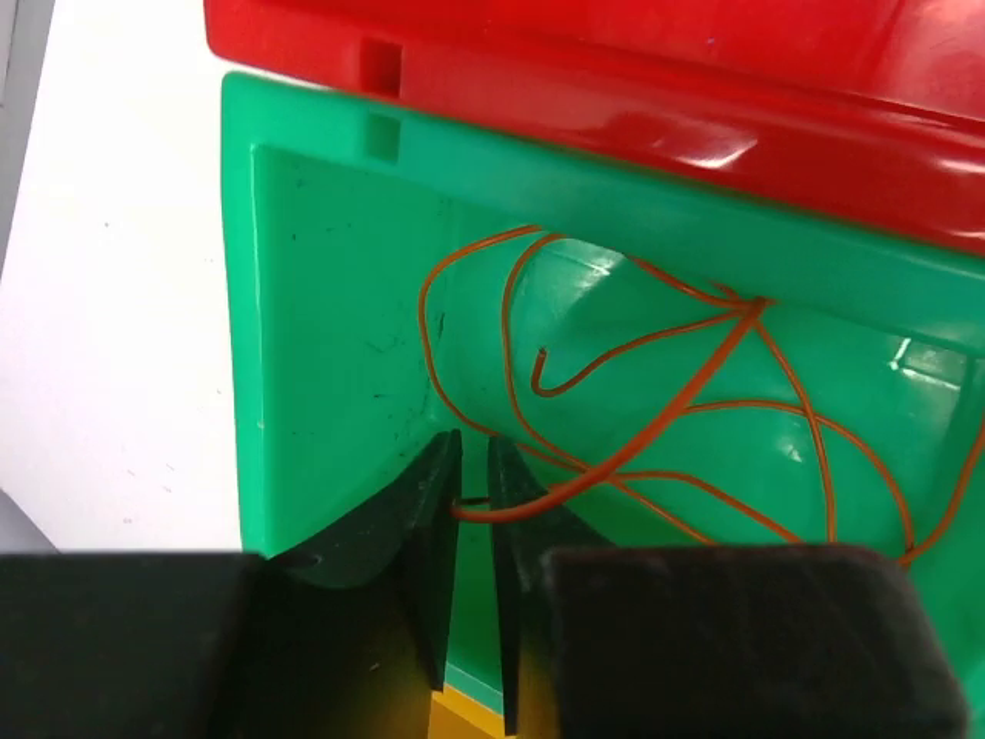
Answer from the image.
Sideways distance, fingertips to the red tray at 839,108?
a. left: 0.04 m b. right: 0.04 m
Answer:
b
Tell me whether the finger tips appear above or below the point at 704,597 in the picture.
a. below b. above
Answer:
b
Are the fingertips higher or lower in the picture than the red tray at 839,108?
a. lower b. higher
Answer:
a
